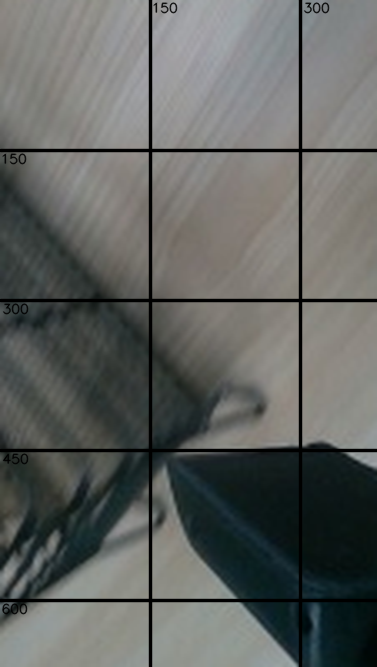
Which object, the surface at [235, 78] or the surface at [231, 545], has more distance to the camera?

The surface at [235, 78].

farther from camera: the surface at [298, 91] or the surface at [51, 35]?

The surface at [51, 35].

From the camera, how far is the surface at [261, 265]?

217mm.

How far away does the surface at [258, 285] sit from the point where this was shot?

219mm.

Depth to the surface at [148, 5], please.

217mm.

